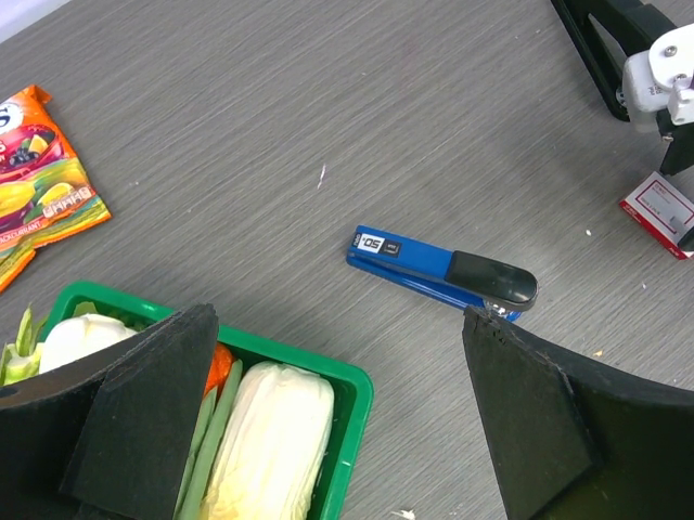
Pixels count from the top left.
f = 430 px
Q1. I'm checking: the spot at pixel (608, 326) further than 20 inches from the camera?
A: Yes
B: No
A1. B

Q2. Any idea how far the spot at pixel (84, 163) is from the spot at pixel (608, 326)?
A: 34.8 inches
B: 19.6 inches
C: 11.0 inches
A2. B

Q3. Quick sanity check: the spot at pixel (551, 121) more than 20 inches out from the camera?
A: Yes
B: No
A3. B

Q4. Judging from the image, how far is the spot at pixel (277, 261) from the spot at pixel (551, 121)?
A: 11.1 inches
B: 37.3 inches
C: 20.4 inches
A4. A

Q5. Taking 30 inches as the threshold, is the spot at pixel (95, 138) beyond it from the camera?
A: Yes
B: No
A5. B

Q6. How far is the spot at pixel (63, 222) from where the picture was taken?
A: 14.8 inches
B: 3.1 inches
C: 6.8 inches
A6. A

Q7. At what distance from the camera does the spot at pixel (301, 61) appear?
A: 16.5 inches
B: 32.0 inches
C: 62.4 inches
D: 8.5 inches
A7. A

